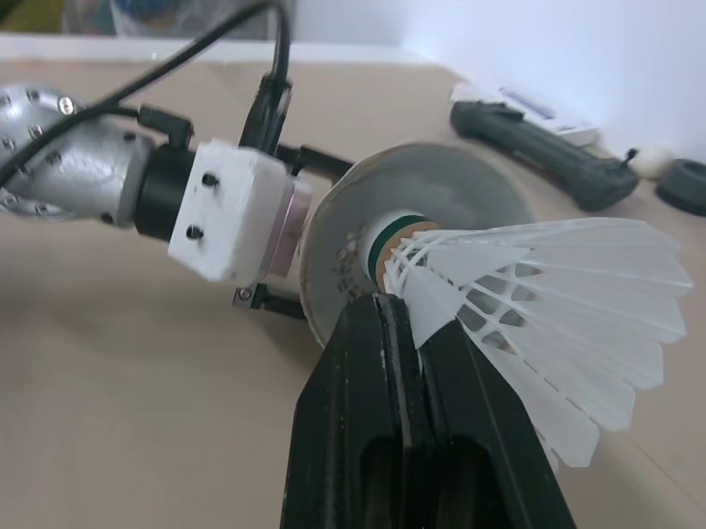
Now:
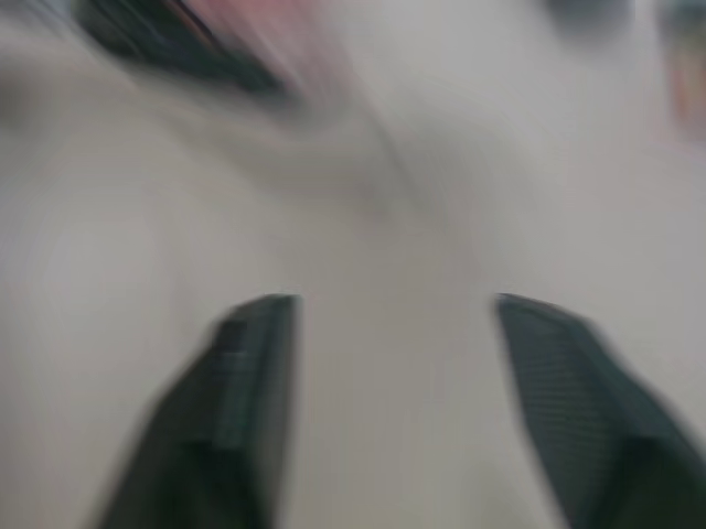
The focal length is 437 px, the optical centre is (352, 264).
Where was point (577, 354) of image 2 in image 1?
on the gripper
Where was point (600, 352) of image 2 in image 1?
on the gripper
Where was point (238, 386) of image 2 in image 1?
on the gripper
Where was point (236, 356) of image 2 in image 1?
on the gripper
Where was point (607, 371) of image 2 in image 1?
on the gripper
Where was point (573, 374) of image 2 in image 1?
on the gripper
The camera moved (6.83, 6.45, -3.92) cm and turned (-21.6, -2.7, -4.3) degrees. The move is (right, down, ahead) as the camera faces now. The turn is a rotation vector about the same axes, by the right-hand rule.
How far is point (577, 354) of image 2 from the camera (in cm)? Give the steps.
Match in image 1: it moves with the camera, so can't triangulate
Estimated depth ≈ 7.0 cm
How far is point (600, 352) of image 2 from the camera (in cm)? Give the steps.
Match in image 1: it moves with the camera, so can't triangulate
Estimated depth ≈ 7.0 cm
